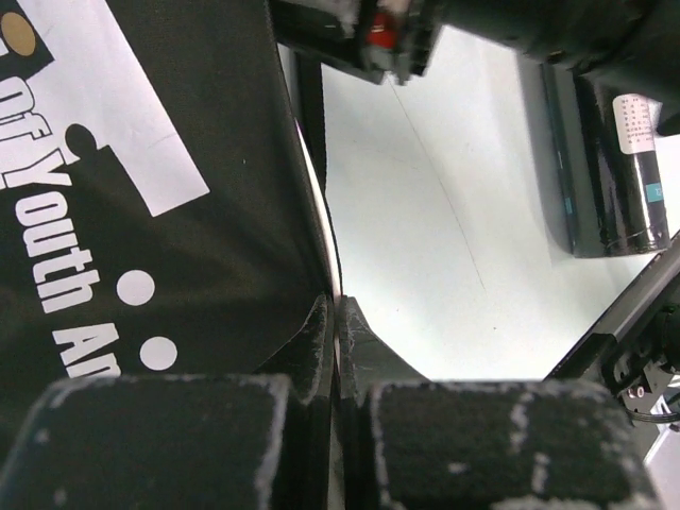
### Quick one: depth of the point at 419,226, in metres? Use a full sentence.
The distance between the lens and the point at 419,226 is 0.280 m.

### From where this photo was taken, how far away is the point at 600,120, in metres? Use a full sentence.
The camera is separated from the point at 600,120 by 0.304 m.

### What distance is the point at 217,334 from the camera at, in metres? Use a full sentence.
The z-distance from the camera to the point at 217,334 is 0.196 m.

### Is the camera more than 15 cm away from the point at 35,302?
Yes.

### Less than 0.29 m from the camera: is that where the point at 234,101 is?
Yes.

